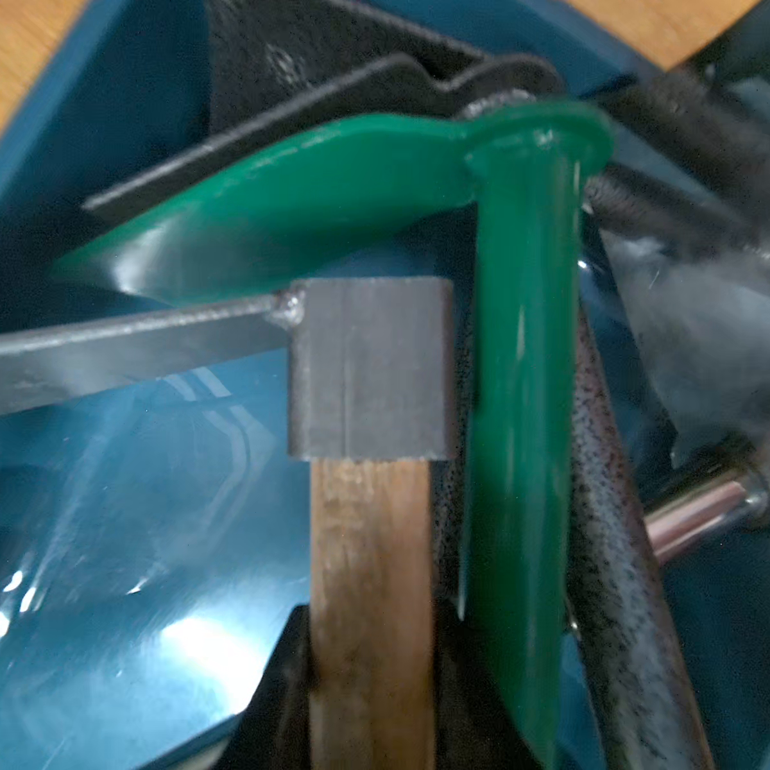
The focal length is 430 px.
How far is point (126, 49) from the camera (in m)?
0.104
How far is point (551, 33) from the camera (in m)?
0.118
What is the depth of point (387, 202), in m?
0.113
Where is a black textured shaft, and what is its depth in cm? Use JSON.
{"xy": [652, 733], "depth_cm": 8.7}
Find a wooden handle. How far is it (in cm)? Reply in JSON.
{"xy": [370, 624], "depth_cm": 6.8}
